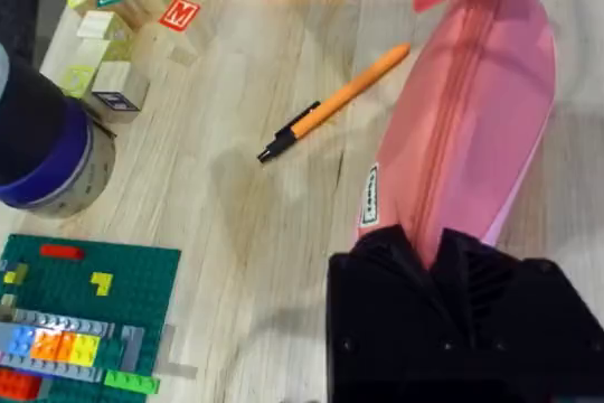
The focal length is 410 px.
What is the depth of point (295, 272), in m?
0.279
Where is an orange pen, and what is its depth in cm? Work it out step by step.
Location: (332, 103)
Edge pixels: (257, 159), (409, 45)
Apparent size = √((409 − 257)² + (159 − 45)²) = 190 px
True size ≈ 14.5 cm
Depth = focal length × true size ÷ apparent size = 410 × 14.5 ÷ 190 = 31.3 cm
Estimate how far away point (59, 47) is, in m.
0.402
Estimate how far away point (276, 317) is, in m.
0.271
